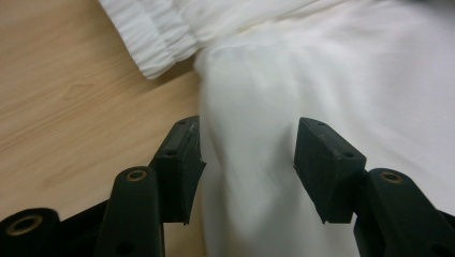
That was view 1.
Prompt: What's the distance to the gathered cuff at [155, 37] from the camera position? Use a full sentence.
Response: Along the camera's viewing axis, the gathered cuff at [155, 37] is 6.6 in out.

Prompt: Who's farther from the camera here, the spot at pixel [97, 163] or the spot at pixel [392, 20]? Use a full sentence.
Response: Measured from the camera, the farther of the spot at pixel [97, 163] and the spot at pixel [392, 20] is the spot at pixel [392, 20].

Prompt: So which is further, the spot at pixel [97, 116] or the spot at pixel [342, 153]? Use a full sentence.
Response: Comparing how far the spot at pixel [97, 116] and the spot at pixel [342, 153] are from the camera, the farther is the spot at pixel [97, 116].

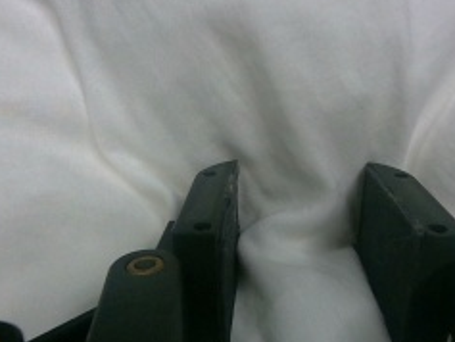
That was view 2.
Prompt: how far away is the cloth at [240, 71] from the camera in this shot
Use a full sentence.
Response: The cloth at [240, 71] lies at roughly 4.3 in from the camera.

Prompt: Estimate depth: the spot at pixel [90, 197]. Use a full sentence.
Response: Measured from the camera, the spot at pixel [90, 197] is 4.5 in away.

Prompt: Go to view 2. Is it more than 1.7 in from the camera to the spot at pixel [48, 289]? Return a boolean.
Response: true

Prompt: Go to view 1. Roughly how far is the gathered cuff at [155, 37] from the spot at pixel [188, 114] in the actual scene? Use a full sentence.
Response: The segment joining the gathered cuff at [155, 37] and the spot at pixel [188, 114] has a length of 2.5 in.

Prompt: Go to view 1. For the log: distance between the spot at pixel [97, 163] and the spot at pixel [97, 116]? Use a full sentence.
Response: The 3D distance between the spot at pixel [97, 163] and the spot at pixel [97, 116] comes to 1.4 in.

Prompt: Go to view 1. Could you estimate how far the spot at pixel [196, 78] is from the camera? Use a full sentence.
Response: Relative to the camera, the spot at pixel [196, 78] sits at a depth of 6.8 in.

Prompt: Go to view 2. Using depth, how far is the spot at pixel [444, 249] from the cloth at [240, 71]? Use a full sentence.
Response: The estimated distance from the cloth at [240, 71] to the spot at pixel [444, 249] is 2.6 in.

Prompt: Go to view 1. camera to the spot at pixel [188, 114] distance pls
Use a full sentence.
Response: Relative to the camera, the spot at pixel [188, 114] sits at a depth of 6.2 in.

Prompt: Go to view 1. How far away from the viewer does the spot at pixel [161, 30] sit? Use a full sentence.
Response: Relative to the camera, the spot at pixel [161, 30] sits at a depth of 6.6 in.

